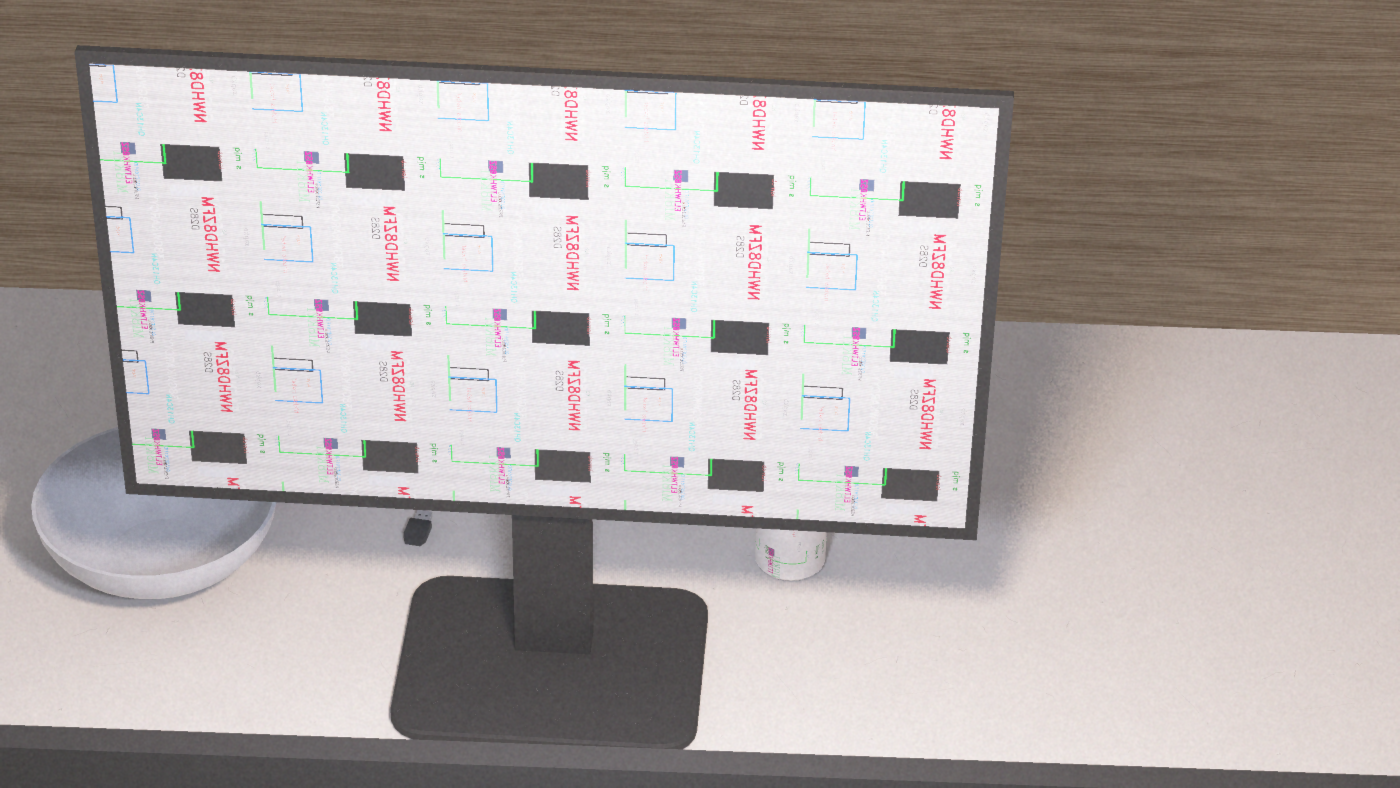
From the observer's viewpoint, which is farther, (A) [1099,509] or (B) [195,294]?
(A) [1099,509]

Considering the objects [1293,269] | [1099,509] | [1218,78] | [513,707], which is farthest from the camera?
[1218,78]

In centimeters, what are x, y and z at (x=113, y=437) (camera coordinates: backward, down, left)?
(-265.7, 3.3, 44.7)

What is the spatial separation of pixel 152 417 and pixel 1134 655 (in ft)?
2.41

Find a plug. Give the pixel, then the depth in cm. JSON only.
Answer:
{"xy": [418, 528], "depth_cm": 264.6}

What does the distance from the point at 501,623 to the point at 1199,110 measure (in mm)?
2174

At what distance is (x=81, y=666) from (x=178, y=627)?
0.08 m

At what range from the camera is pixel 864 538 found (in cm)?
265.6

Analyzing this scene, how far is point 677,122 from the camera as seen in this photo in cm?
222.8

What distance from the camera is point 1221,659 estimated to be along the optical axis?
2.56 meters

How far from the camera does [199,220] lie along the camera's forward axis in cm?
230.2

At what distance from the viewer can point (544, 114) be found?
2231 millimetres

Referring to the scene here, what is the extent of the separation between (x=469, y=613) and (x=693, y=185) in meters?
0.46

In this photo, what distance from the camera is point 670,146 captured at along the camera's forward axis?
2.24 m

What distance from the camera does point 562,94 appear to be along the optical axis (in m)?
2.22

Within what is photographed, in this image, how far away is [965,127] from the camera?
7.268 feet

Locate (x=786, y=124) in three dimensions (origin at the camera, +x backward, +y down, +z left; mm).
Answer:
(-2223, -172, -55)
